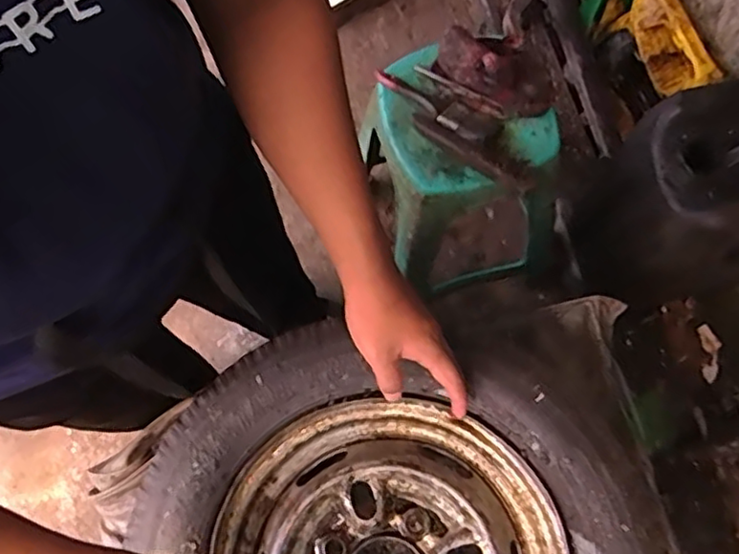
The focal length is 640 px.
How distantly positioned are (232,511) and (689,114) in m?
0.77

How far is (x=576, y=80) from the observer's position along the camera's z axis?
4.187 feet

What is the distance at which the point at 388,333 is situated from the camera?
50.6 cm

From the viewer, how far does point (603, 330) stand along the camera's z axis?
761mm

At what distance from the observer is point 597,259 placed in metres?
1.18

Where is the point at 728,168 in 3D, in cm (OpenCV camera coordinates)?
(46.0, -13.7, 82.3)

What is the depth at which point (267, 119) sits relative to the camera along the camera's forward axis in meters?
0.44

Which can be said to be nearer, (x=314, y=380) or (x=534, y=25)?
(x=314, y=380)

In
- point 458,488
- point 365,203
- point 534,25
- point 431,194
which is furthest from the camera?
point 534,25

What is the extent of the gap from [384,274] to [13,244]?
27.3cm

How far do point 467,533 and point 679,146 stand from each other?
574 millimetres

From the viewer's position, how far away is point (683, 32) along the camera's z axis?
1.05 m

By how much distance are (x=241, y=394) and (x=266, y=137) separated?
271 millimetres

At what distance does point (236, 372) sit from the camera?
0.63 meters

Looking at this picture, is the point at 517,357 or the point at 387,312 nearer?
the point at 387,312

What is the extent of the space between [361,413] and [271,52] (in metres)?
0.35

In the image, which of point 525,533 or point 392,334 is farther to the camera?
point 525,533

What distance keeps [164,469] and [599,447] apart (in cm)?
40.9

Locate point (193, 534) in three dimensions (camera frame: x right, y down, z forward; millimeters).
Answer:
(-163, 240, 587)

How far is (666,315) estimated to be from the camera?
126.5 centimetres

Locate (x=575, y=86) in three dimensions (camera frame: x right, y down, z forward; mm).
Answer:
(407, -372, 1281)

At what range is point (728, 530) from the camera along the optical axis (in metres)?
1.03

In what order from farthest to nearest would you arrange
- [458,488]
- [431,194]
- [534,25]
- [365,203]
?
[534,25], [431,194], [458,488], [365,203]
